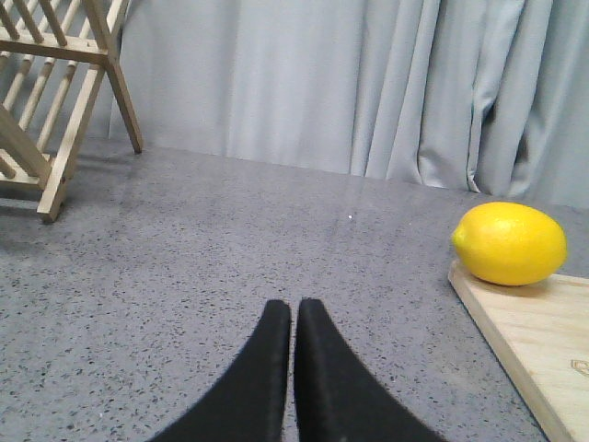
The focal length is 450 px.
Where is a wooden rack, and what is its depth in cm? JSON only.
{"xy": [62, 87], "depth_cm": 47.3}
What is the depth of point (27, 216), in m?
0.408
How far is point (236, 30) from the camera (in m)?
0.658
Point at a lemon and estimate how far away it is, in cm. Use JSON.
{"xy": [508, 243], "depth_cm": 33.3}
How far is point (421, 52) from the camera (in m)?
0.642
